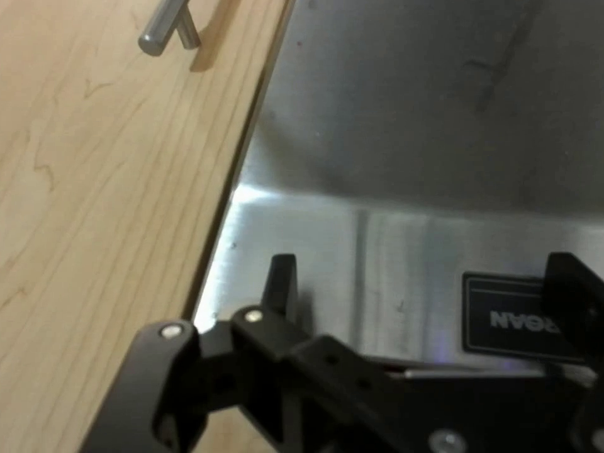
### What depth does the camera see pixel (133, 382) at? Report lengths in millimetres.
94 mm.

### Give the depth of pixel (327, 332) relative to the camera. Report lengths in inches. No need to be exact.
6 in.

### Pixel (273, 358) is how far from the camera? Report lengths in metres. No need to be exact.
0.10 m.

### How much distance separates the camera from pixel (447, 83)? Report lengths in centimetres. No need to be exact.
15 cm.

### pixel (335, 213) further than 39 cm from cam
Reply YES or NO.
NO.

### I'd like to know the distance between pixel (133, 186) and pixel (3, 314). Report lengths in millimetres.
70 mm.

